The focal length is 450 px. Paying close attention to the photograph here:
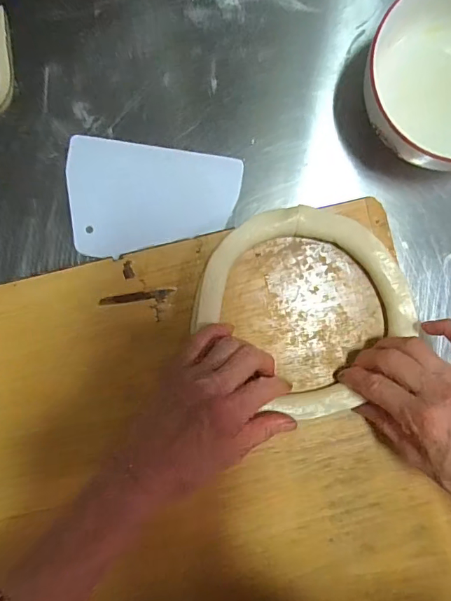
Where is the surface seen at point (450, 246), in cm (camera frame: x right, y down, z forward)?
(19.5, -4.7, 38.8)

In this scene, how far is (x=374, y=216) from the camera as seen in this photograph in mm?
383

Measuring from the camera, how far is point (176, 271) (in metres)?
0.38

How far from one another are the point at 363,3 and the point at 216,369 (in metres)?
0.34

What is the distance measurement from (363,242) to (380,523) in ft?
0.77

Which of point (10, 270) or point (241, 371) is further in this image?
point (10, 270)

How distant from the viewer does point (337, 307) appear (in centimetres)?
38.1

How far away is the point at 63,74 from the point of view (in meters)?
0.40

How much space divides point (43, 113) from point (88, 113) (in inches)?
1.62

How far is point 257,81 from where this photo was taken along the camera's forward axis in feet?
1.28

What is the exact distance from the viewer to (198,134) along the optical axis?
1.288 feet

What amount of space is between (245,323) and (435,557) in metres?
0.25

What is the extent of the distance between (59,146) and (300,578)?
16.77 inches

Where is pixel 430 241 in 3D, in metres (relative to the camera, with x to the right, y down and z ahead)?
(0.179, -0.052, 0.391)

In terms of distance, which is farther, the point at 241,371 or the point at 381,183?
the point at 381,183

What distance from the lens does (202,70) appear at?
0.39 meters

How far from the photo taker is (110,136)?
39.5 cm

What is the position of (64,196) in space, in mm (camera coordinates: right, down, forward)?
(-142, -91, 393)

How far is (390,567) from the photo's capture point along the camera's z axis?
1.232 ft

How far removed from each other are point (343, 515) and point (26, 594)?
24.2 cm

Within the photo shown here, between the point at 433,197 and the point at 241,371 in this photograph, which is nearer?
the point at 241,371
